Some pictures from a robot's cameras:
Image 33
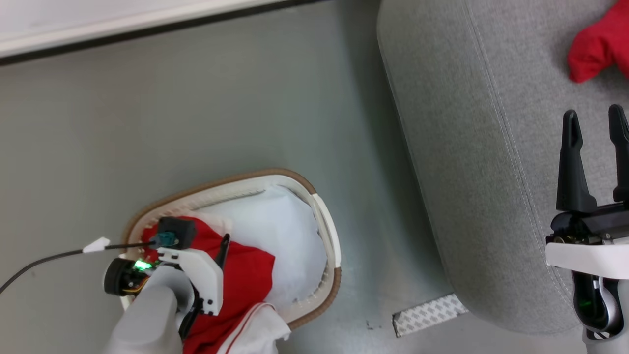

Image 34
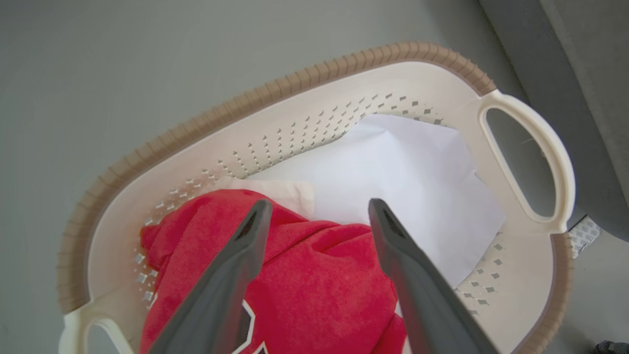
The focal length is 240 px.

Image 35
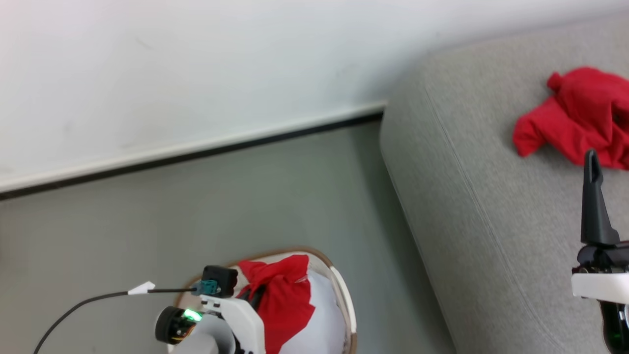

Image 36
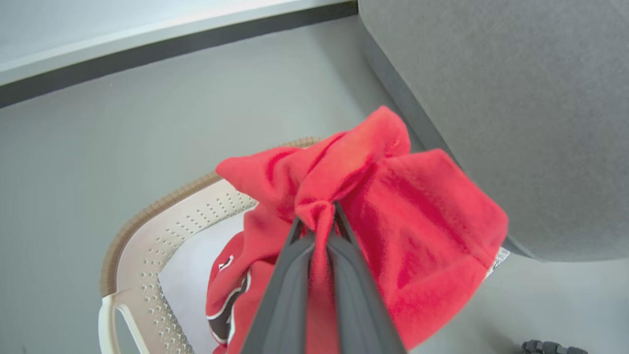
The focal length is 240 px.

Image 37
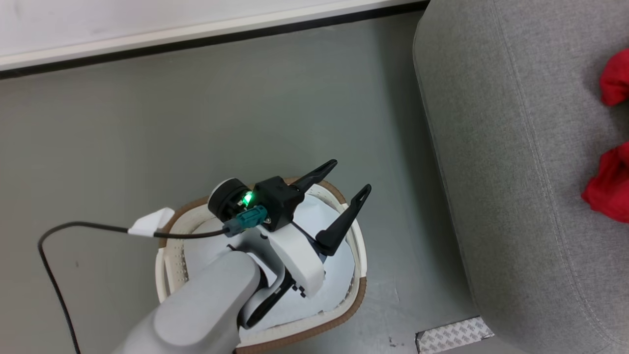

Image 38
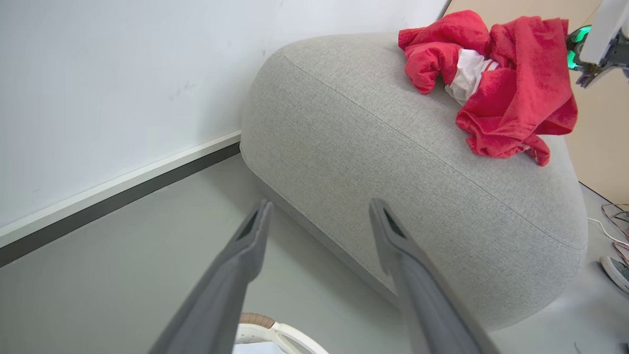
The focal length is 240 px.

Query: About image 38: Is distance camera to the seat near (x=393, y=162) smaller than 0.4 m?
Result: yes
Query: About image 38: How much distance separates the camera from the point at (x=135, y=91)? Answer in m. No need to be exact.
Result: about 0.36 m
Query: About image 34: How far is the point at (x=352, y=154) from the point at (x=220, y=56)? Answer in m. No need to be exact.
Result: about 0.20 m
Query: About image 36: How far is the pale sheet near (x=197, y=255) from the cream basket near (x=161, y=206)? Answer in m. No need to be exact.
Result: about 0.10 m
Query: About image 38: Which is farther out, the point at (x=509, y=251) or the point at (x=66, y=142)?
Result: the point at (x=66, y=142)
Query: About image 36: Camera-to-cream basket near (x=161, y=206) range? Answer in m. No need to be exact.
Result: about 0.24 m
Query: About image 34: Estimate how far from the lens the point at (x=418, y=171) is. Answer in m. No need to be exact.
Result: about 0.24 m
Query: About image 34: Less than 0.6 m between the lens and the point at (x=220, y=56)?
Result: yes
